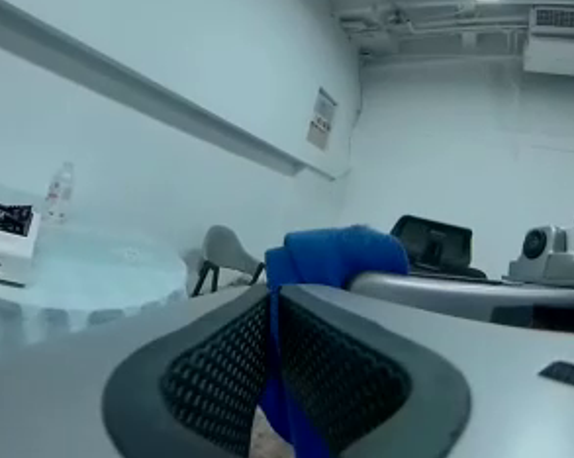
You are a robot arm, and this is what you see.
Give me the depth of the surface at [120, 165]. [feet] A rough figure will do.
5 feet.

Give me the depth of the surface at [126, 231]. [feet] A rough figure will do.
4 feet.

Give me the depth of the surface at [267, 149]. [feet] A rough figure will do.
8 feet.

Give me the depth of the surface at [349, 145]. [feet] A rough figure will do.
11 feet.

